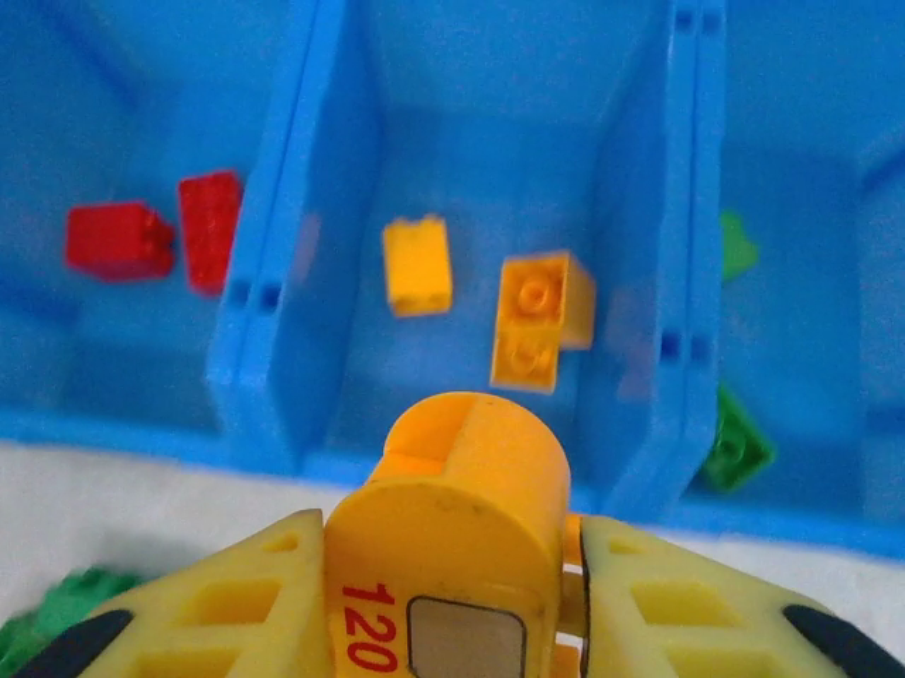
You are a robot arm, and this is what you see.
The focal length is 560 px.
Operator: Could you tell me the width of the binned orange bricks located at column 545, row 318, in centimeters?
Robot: Probably around 4.6 centimeters.
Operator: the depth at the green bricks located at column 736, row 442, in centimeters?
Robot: Depth: 27.0 centimeters.
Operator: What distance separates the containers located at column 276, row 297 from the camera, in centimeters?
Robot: Somewhere near 19.7 centimeters.
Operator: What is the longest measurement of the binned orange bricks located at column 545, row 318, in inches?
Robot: Looks like 2.7 inches.
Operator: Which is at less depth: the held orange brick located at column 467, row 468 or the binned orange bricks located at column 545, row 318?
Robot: the held orange brick
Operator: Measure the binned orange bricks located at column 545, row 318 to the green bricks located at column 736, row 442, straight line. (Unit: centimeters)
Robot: Roughly 11.3 centimeters.
